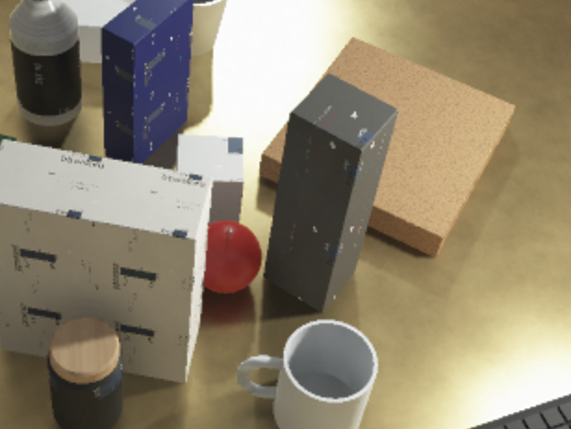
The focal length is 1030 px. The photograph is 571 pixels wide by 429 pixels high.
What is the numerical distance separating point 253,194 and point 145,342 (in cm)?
25.0

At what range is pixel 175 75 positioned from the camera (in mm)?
1051

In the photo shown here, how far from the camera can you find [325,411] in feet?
2.77

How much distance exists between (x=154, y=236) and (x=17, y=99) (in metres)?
0.41

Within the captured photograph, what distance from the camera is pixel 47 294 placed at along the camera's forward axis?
848 mm

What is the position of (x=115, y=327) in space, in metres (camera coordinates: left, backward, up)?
(0.144, -0.871, -0.095)

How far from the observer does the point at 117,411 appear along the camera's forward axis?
34.43 inches

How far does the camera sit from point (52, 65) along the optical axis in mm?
1042

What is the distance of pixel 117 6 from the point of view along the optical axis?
3.808 ft

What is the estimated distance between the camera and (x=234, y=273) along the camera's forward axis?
3.118ft

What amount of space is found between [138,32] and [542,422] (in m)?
0.51

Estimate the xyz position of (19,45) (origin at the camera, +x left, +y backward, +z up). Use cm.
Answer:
(26.7, -102.7, 16.9)

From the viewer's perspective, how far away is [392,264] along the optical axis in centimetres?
103.7
